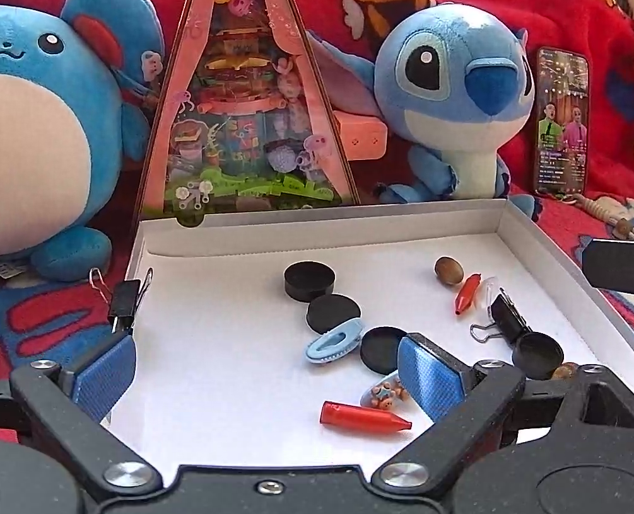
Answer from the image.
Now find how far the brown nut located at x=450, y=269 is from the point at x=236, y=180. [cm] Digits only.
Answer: 16.6
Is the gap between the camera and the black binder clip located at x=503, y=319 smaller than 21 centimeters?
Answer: no
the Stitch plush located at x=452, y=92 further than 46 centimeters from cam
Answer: no
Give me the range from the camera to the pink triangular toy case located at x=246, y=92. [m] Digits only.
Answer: 0.307
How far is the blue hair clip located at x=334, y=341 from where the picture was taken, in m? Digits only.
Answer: 0.265
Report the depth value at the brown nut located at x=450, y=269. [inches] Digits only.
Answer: 12.7
